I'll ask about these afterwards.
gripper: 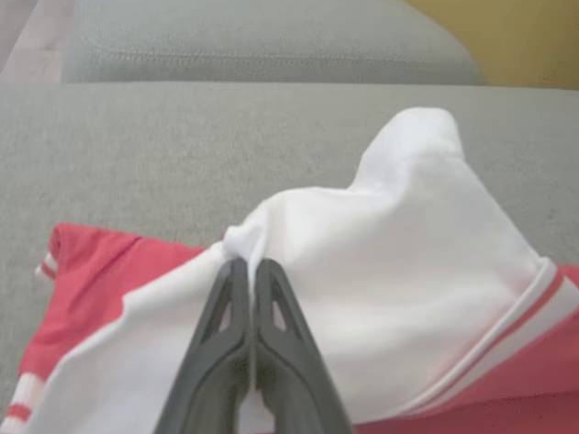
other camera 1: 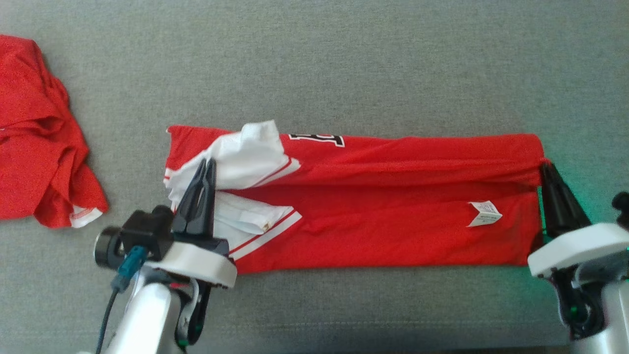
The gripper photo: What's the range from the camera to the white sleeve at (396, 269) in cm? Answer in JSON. {"value_cm": 11.5}
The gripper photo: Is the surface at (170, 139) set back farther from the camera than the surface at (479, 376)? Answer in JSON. {"value": true}
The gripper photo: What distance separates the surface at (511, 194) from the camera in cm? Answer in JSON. {"value_cm": 26.4}
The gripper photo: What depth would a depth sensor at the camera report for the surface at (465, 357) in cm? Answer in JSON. {"value_cm": 11.9}
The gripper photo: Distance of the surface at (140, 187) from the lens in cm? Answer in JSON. {"value_cm": 22.4}
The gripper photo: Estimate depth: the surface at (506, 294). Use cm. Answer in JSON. {"value_cm": 12.2}
